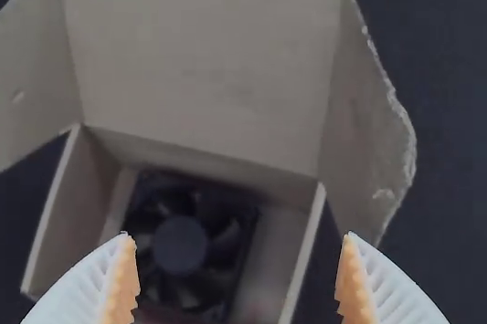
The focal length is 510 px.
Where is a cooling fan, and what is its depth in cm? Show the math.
Position in the image: (184, 247)
Endpoints: (172, 311), (198, 182)
Span in pixels = √((198 - 172)² + (311 - 182)²) = 132 px
True span ≈ 10.1 cm
Depth = focal length · true span / span in pixels = 510 · 10.1 / 132 = 39.0 cm
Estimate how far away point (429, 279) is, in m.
0.361
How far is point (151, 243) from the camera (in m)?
0.367
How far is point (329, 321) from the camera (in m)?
0.361
